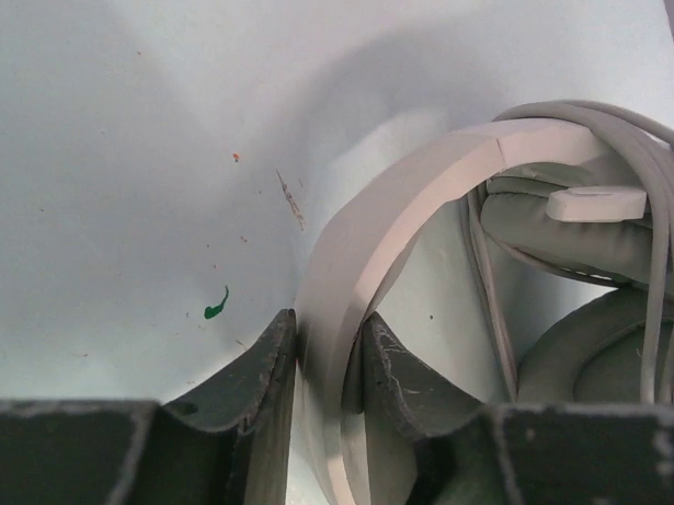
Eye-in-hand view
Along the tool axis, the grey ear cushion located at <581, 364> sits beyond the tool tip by 2.3 centimeters.
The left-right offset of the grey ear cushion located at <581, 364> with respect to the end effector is 11.9 centimeters to the right.
